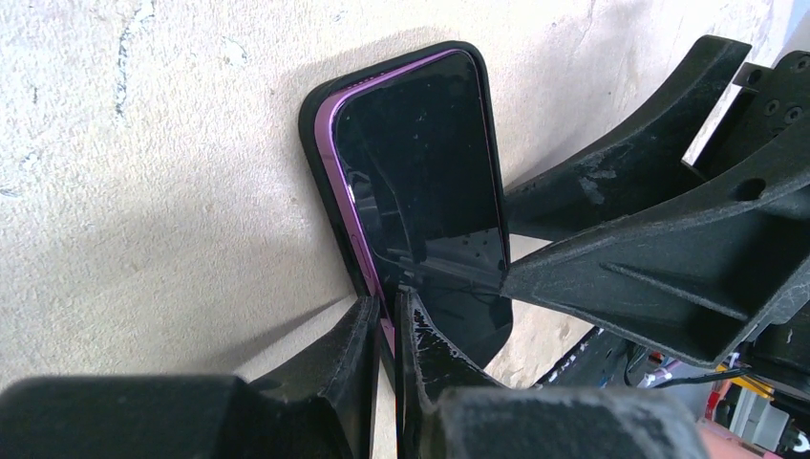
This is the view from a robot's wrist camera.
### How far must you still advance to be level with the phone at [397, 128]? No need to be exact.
Approximately 3 cm

